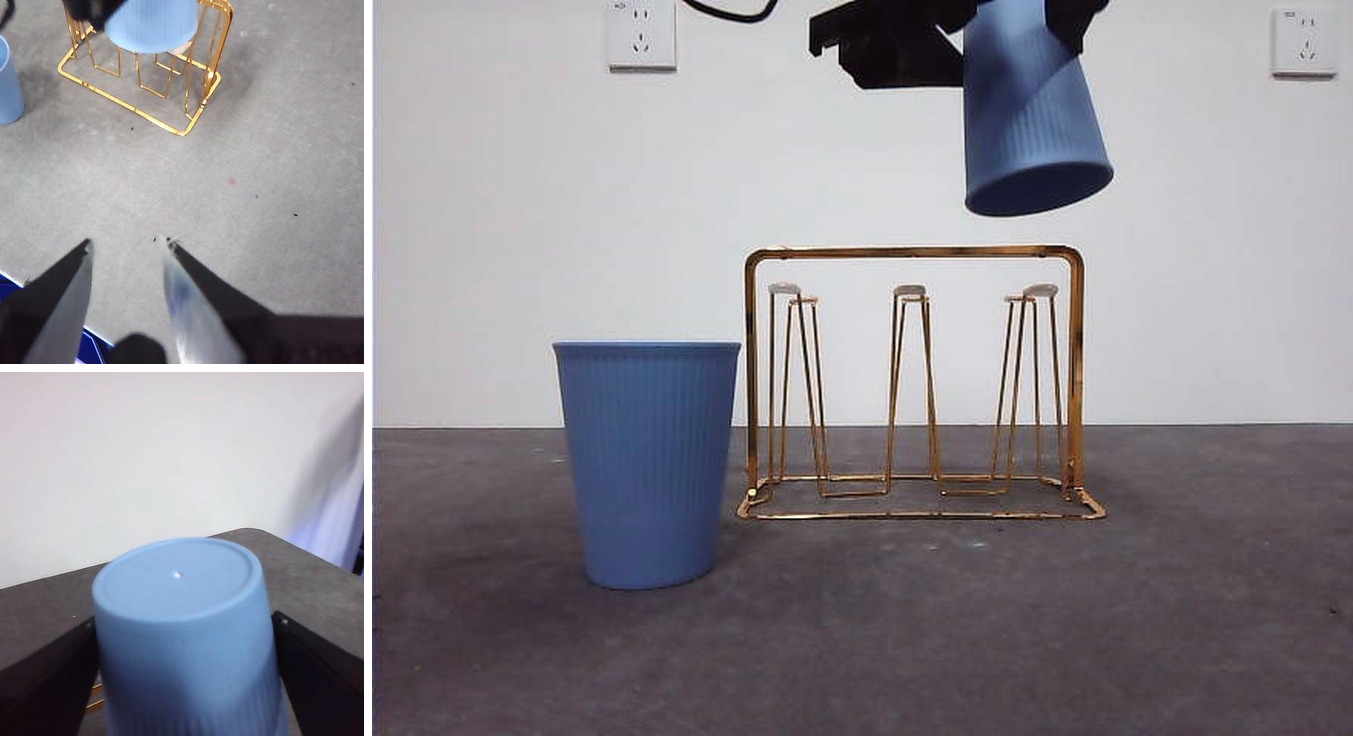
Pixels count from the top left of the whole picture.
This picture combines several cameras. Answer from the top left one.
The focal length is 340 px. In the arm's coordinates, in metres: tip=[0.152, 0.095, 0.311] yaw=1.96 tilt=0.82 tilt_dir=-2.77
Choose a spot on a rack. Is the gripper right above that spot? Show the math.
Rack: at (185, 133)
Going straight down, the gripper lands at: (124, 319)
Offset right in the picture ~ 0.082 m
Offset up in the picture ~ 0.245 m
Picture right, in the arm's axes = (cos(yaw), sin(yaw)) = (cos(1.96), sin(1.96)) = (-0.379, 0.925)
Picture up, in the arm's axes = (-sin(yaw), cos(yaw)) = (-0.925, -0.379)
Move = offset right * picture right + offset up * picture up = 0.082 * (-0.379, 0.925) + 0.245 * (-0.925, -0.379) = (-0.258, -0.017) m
Target = tip + move = (0.152, 0.095) + (-0.258, -0.017) = (-0.106, 0.078) m
Distance to move = sqrt((-0.258)**2 + (-0.017)**2) = 0.259 m
Lined up (within 0.02 m)? 0.259 >= 0.02, so no
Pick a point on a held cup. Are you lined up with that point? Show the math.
Held cup: at (150, 23)
Going straight down, the gripper lands at: (124, 319)
Offset right in the picture ~ 0.016 m
Offset up in the picture ~ 0.230 m
Picture right, in the arm's axes = (cos(yaw), sin(yaw)) = (cos(1.96), sin(1.96)) = (-0.379, 0.925)
Picture up, in the arm's axes = (-sin(yaw), cos(yaw)) = (-0.925, -0.379)
Move = offset right * picture right + offset up * picture up = 0.016 * (-0.379, 0.925) + 0.230 * (-0.925, -0.379) = (-0.219, -0.072) m
Target = tip + move = (0.152, 0.095) + (-0.219, -0.072) = (-0.067, 0.023) m
Distance to move = sqrt((-0.219)**2 + (-0.072)**2) = 0.231 m
Lined up (within 0.02 m)? 0.231 >= 0.02, so no
